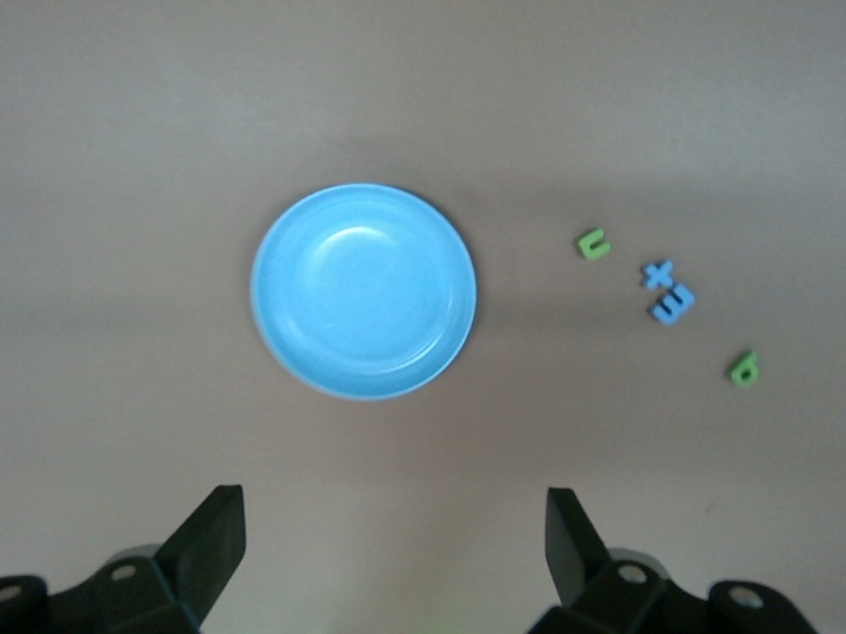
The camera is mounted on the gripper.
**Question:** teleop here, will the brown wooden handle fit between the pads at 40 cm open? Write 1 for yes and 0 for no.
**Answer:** Not in this picture.

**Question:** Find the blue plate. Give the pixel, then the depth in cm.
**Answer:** x=364, y=289, 47.9 cm

